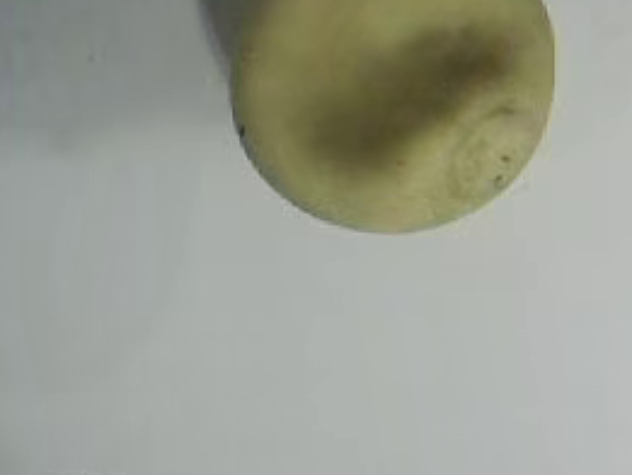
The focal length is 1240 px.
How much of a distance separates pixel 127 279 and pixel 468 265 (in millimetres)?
72

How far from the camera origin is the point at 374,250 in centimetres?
25.8

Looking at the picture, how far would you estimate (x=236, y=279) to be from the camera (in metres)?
0.262

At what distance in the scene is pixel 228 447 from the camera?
274 millimetres

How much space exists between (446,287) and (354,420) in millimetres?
37

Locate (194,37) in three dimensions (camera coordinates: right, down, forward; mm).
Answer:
(-24, -40, 247)

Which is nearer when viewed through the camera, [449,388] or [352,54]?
[352,54]

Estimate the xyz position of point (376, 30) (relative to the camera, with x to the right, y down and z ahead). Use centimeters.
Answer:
(1.1, -3.6, 21.6)

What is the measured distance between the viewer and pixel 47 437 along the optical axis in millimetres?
276

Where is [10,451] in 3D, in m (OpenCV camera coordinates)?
(-0.067, 0.047, 0.278)

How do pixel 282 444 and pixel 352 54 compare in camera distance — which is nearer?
pixel 352 54

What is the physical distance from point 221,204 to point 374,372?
4.9 centimetres

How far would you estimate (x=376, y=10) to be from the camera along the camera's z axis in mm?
216

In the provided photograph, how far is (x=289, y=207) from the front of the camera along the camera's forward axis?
0.841 feet

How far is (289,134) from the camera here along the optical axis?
0.719 ft

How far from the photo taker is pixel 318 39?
21.6 cm

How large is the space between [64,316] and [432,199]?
9.1 centimetres

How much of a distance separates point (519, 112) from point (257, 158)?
1.88 inches

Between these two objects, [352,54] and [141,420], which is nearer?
[352,54]

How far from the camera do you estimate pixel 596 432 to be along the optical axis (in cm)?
26.6

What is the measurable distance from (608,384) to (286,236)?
0.249ft
